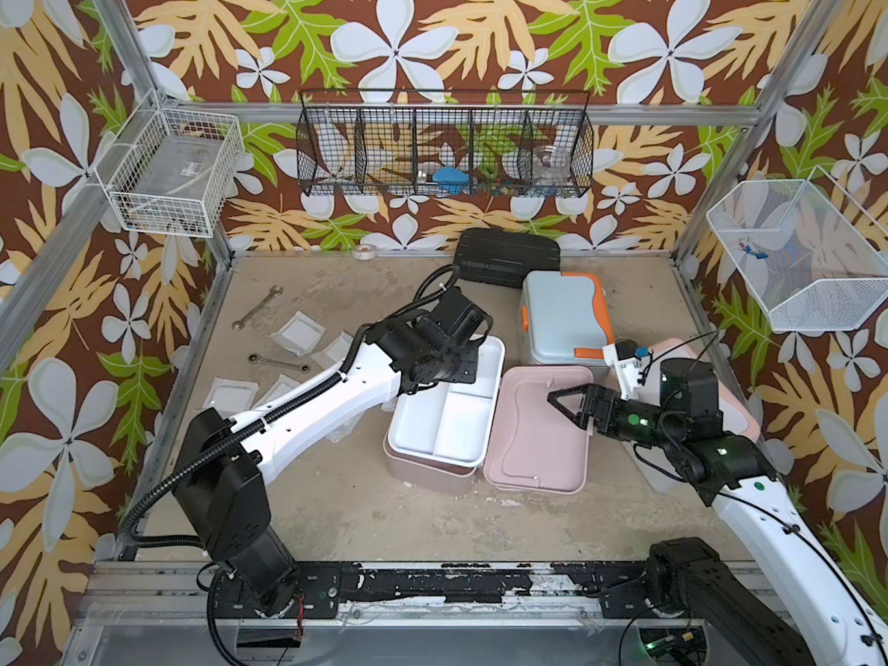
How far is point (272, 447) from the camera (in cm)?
44.5
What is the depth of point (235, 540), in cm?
45.1
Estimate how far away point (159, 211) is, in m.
0.785
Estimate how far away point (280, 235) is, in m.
1.232
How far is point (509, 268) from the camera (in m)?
1.108
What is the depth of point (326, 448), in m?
0.908
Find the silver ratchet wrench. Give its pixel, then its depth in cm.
(255, 358), 103.1 cm
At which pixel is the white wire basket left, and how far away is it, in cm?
(169, 178), 86.6 cm
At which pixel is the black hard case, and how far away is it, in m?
(505, 256), 1.121 m
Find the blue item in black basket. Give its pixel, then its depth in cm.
(453, 181), 96.4 cm
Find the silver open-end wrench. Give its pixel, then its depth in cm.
(274, 290), 115.6 cm
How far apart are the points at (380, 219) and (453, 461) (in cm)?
67.6
